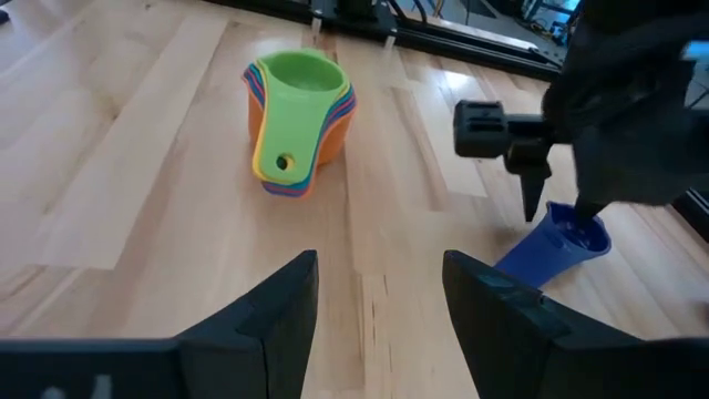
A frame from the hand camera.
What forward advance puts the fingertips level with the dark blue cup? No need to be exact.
15 cm

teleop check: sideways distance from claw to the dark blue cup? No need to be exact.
15 cm to the right

